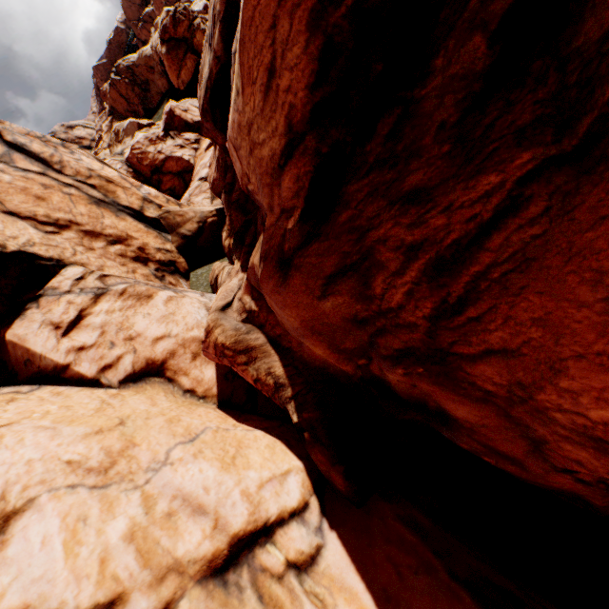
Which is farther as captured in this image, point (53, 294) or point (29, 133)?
point (29, 133)

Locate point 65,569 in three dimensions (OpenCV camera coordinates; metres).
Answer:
(-4.12, 4.56, 5.24)

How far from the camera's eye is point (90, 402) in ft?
30.1

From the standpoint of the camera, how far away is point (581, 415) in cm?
283

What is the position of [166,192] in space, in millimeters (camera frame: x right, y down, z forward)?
(-14166, -11440, 31156)

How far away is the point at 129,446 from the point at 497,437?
7756 mm

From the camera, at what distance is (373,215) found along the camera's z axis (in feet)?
14.8

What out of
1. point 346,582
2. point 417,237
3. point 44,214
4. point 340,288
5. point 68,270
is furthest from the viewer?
point 44,214

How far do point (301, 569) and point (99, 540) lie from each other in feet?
12.1

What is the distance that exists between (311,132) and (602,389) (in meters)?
4.49

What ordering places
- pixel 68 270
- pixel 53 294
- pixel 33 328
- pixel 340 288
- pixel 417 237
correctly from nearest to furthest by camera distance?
pixel 417 237 < pixel 340 288 < pixel 33 328 < pixel 53 294 < pixel 68 270

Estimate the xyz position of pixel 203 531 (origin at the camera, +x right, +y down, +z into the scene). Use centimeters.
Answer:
(-193, 432, 580)

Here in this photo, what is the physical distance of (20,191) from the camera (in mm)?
13922

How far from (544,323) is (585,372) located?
1.78 feet

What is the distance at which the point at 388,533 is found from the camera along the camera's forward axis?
5648 millimetres

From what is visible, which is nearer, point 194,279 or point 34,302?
point 34,302

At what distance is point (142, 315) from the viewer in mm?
11555

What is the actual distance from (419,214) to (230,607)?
695 centimetres

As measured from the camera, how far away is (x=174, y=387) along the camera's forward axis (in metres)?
10.1

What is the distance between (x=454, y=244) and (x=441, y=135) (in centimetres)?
146

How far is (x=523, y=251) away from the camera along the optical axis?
332 centimetres

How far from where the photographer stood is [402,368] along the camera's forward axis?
15.4ft

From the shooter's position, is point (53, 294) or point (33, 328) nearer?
point (33, 328)
